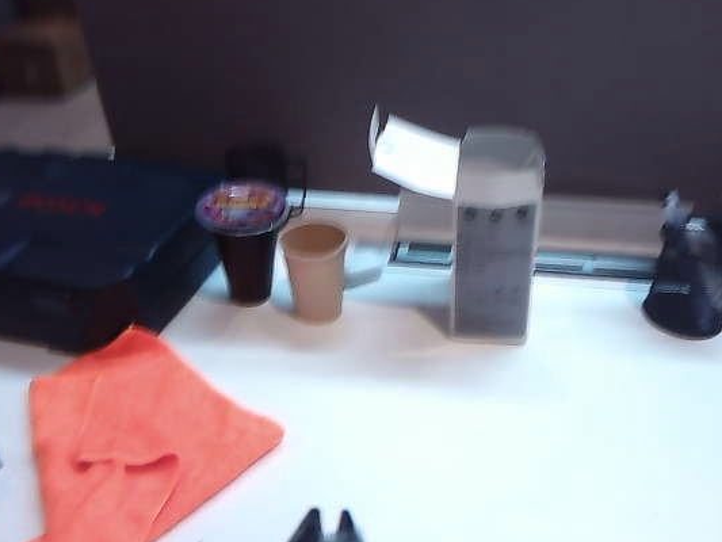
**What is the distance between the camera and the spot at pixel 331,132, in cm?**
It's about 82.4 cm away.

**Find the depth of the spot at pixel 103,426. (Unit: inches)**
21.7 in or so.

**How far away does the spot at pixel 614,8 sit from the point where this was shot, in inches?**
Roughly 26.6 in from the viewpoint.

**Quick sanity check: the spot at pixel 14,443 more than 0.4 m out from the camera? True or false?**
True

